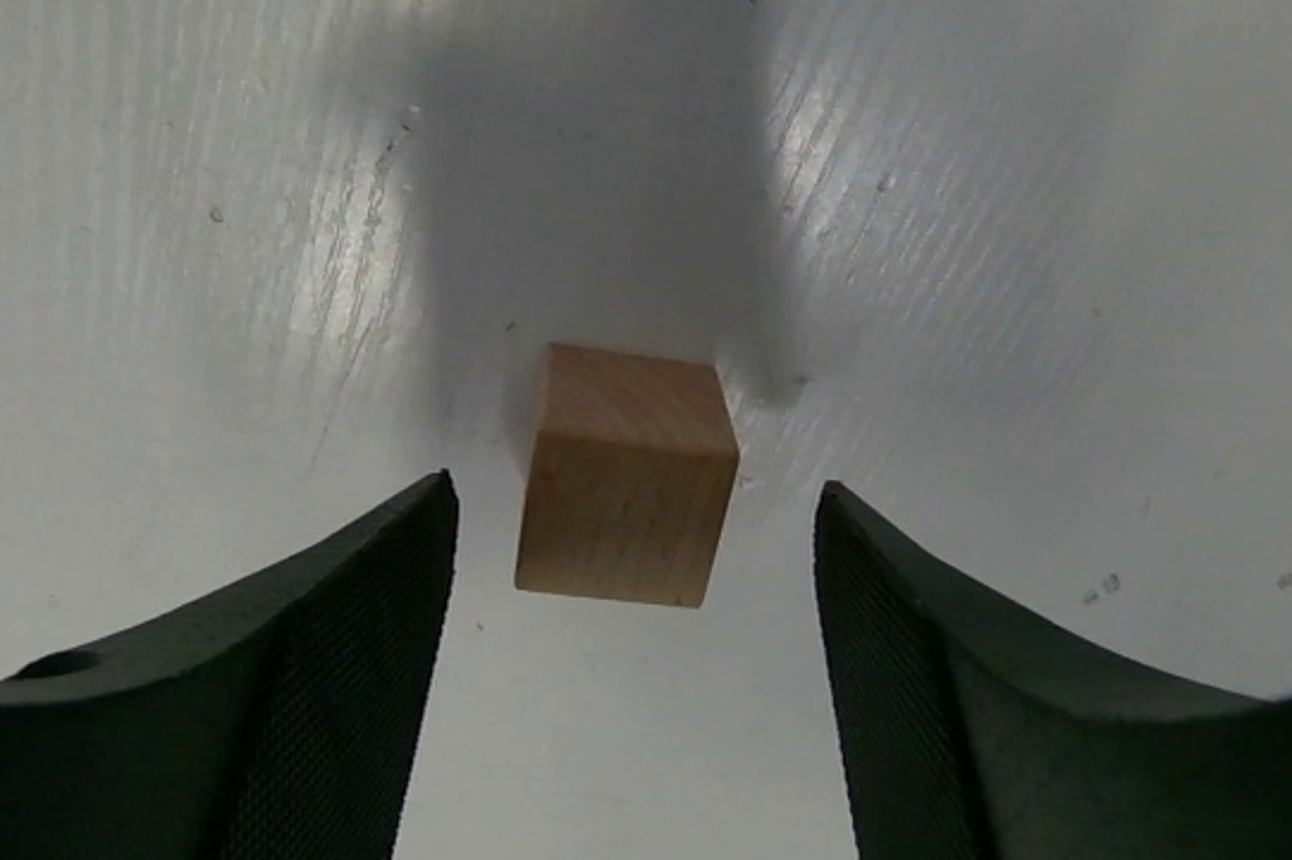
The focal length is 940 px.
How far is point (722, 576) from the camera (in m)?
0.183
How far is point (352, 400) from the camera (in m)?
0.159
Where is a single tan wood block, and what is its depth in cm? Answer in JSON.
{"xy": [626, 476], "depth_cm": 13.4}
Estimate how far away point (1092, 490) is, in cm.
17.9
